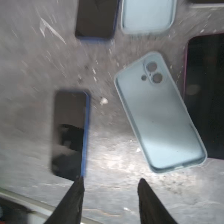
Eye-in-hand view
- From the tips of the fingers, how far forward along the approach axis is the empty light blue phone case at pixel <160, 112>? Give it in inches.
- 3.9 inches
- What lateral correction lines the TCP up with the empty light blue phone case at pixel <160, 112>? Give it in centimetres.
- 7.4 centimetres to the right
